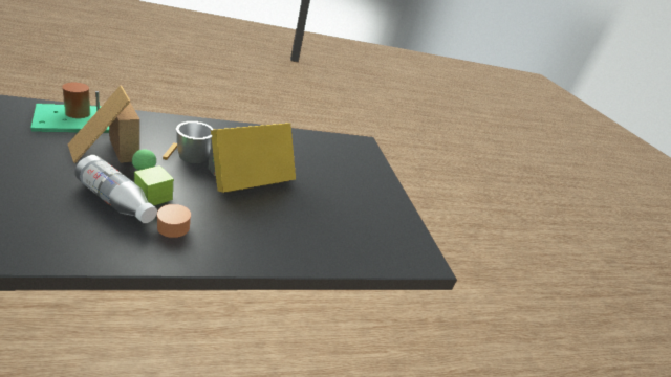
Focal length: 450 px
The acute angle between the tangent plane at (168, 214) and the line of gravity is 90 deg.
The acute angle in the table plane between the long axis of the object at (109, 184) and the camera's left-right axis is 35 deg.
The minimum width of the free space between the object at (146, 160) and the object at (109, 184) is 1.8 inches.
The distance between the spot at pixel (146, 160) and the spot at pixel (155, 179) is 3.3 inches.
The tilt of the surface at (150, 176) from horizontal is 0 deg.
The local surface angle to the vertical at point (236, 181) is 29 deg.
